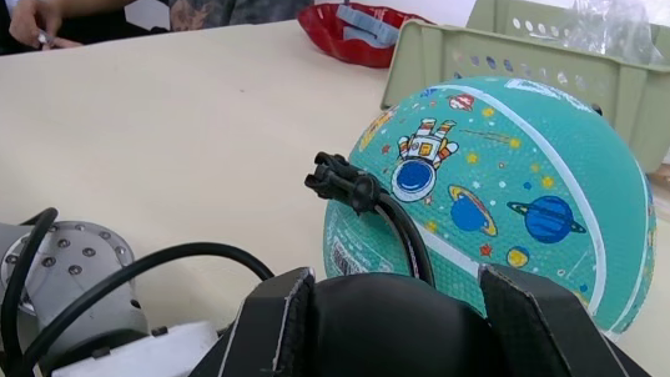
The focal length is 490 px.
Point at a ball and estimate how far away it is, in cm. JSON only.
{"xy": [513, 194], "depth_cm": 20.3}
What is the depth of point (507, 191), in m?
0.204
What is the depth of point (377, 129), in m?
0.253
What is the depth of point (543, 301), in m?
0.071
